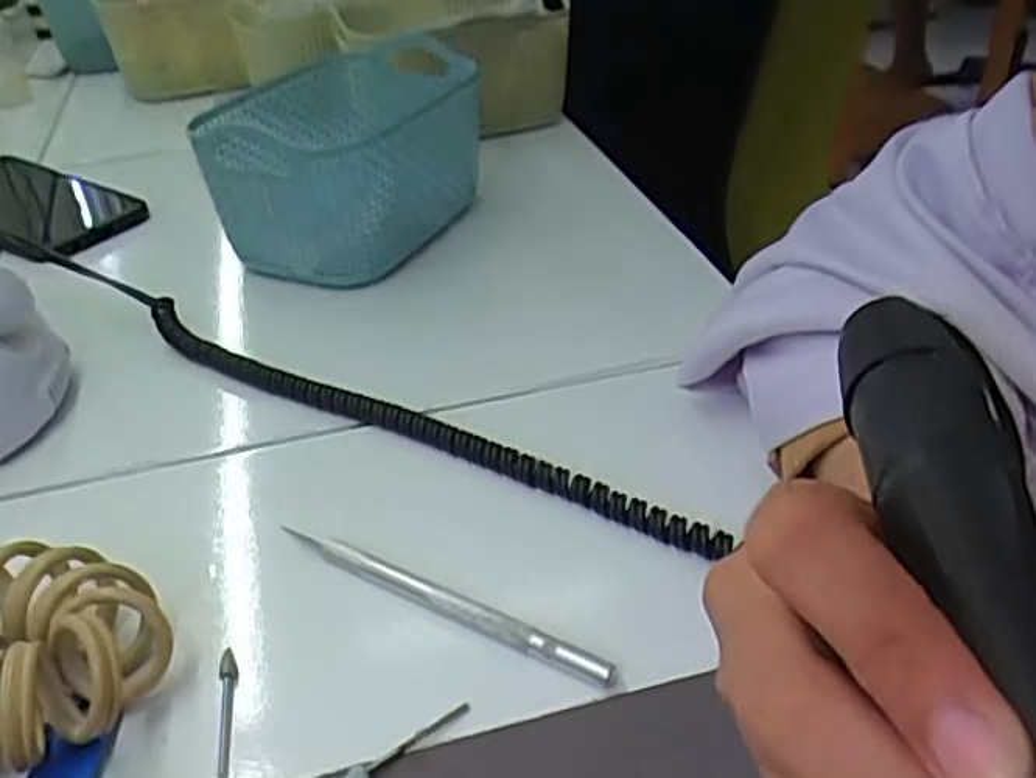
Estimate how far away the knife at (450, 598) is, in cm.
30.7
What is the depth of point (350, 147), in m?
0.50
